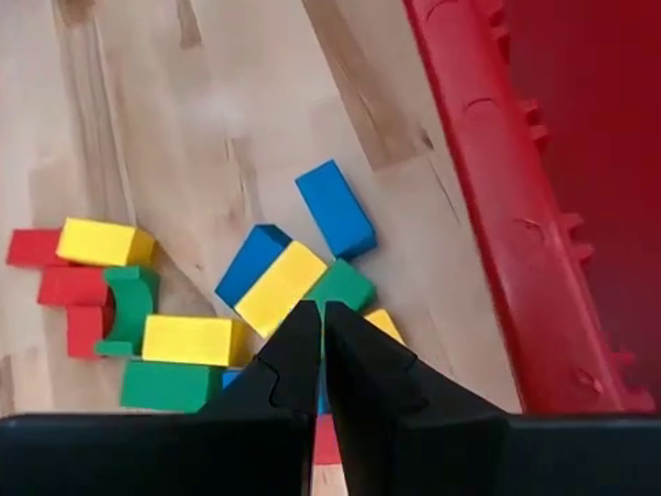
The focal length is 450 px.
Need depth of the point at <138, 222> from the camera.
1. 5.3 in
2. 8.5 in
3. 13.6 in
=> 3
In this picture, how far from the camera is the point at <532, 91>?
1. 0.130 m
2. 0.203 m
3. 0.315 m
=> 3
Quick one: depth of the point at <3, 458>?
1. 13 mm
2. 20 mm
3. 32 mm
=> 3
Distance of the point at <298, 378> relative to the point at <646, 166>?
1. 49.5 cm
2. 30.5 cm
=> 2
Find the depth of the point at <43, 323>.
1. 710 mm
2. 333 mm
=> 2
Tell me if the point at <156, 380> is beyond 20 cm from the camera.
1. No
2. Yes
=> 2
